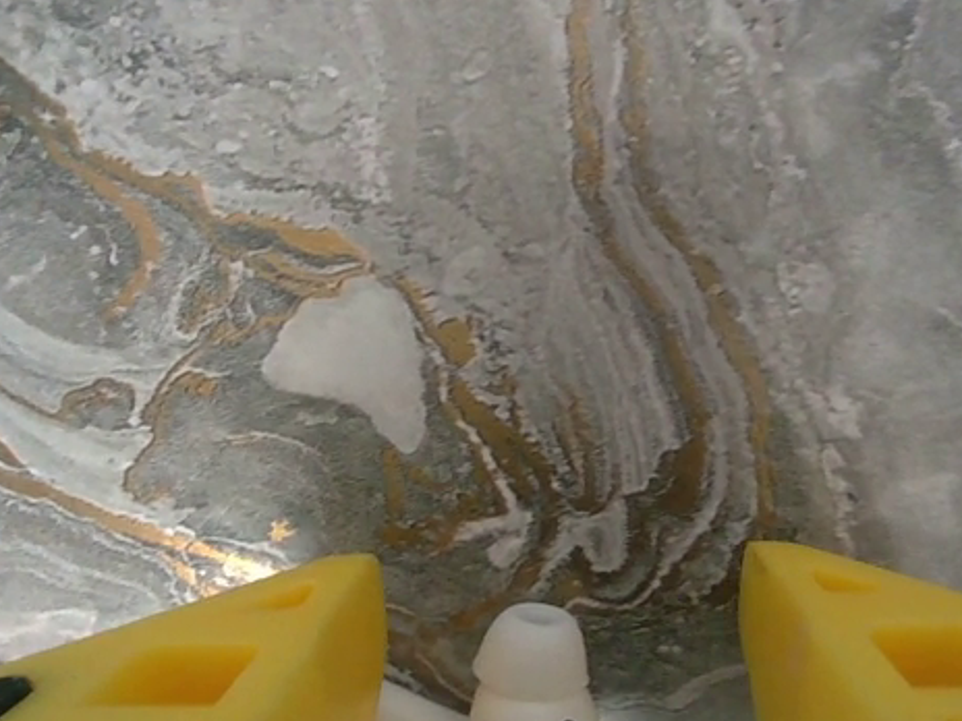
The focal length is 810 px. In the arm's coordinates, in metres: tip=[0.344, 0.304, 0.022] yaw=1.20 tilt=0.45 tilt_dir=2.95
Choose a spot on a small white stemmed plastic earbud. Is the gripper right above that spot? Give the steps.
Small white stemmed plastic earbud: at (533, 711)
Spot straight below the gripper: (564, 574)
Offset right in the picture: about -0.003 m
Offset up in the picture: about -0.012 m
Picture right, in the arm's axes = (cos(yaw), sin(yaw)) = (cos(1.20), sin(1.20)) = (0.362, 0.932)
Picture up, in the arm's axes = (-sin(yaw), cos(yaw)) = (-0.932, 0.362)
Move = offset right * picture right + offset up * picture up = -0.003 * (0.362, 0.932) + (-0.012) * (-0.932, 0.362) = (0.010, -0.007) m
Goal = tip + move = (0.344, 0.304) + (0.010, -0.007) = (0.354, 0.297) m
Distance to move = sqrt(0.010^2 + (-0.007)^2) = 0.012 m
Lined up (within 0.02 m)? 0.012 < 0.02, so yes
